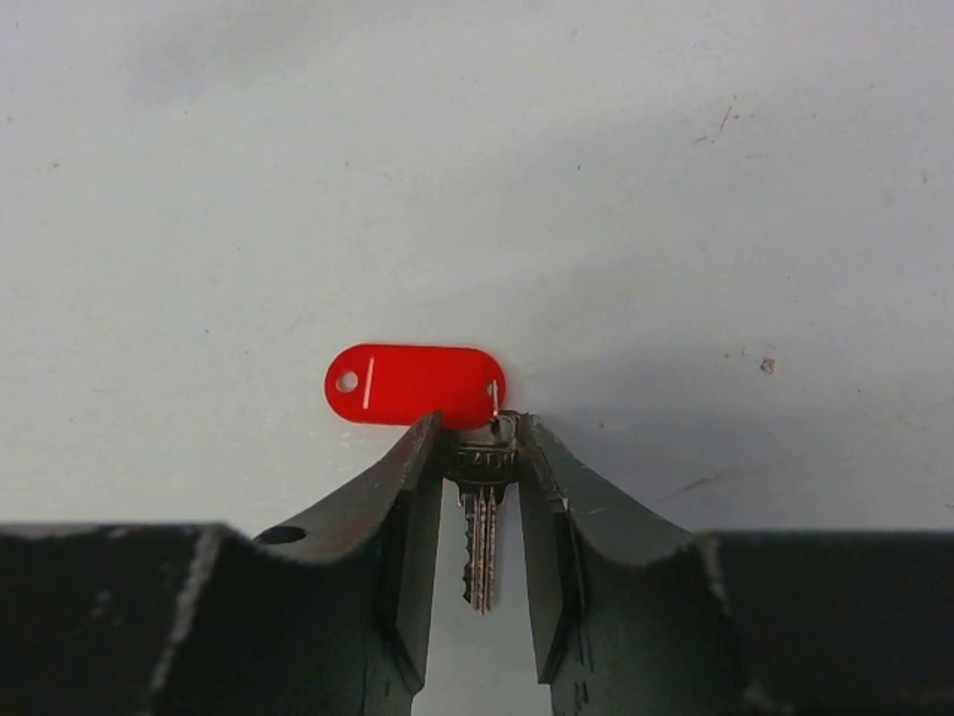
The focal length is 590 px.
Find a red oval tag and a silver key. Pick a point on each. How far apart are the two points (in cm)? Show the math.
Red oval tag: pixel (415, 385), depth ≈ 15.6 cm
Silver key: pixel (480, 515), depth ≈ 15.1 cm
Offset in the image plane ≈ 3.8 cm
Depth offset = 15.6 - 15.1 = 0.5 cm
Straight-line distance = √(offset in the image plane² + depth offset²) = √(3.8² + 0.5²) = 3.8 cm
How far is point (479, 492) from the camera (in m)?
0.15
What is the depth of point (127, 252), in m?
0.17
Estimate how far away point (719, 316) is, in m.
0.15
